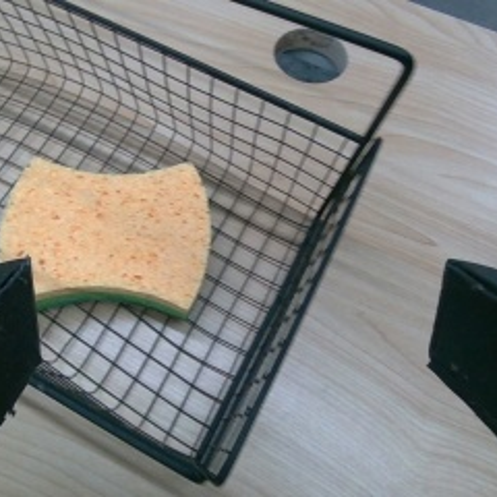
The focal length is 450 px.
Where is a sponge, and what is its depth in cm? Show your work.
Position in the image: (112, 230)
Edges: (1, 227), (207, 243)
Size in the image = sqrt((207 - 1)**2 + (243 - 227)**2) = 207 px
Actual size ~ 9.8 cm
Depth = focal length * actual size / size in the image = 450 * 9.8 / 207 = 21.3 cm
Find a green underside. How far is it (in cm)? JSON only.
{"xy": [52, 301], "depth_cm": 21.2}
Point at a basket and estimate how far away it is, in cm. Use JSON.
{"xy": [75, 94], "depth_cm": 28.1}
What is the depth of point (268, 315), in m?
0.225
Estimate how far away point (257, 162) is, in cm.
24.2
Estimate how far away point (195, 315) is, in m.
0.225
